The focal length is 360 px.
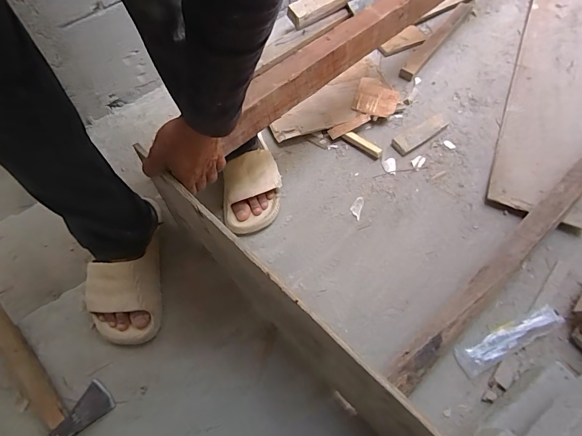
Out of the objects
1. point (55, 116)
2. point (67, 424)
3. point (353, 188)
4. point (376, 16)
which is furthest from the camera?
point (353, 188)

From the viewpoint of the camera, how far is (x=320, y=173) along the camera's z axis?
83.0cm

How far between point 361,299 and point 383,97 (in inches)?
20.33

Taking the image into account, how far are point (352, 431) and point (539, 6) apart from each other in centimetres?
130.1

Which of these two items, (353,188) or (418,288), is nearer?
(418,288)

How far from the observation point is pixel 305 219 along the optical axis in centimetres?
77.1

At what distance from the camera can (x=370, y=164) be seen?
83.9cm

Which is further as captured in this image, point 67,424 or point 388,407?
point 67,424

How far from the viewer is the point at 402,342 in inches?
25.42

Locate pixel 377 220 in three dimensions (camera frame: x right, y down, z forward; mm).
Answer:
(186, 5, 768)

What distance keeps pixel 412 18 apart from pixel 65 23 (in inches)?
27.45

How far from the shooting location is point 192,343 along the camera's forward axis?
66.1 centimetres

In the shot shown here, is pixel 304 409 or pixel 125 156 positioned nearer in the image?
pixel 304 409

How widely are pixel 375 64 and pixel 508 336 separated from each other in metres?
0.75

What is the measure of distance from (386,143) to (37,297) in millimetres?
859

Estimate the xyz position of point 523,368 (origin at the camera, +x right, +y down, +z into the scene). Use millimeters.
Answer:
(404, 261, 615)

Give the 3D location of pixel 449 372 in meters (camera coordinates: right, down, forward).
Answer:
(0.275, 0.269, 0.618)

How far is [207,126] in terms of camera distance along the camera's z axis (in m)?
0.43

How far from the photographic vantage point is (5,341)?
0.65 meters

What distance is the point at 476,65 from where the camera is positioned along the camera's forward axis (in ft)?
3.31

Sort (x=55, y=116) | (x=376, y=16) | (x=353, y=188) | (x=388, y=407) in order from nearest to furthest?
(x=388, y=407), (x=55, y=116), (x=376, y=16), (x=353, y=188)

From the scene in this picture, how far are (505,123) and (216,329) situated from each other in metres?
0.84

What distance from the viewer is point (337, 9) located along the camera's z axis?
1053mm
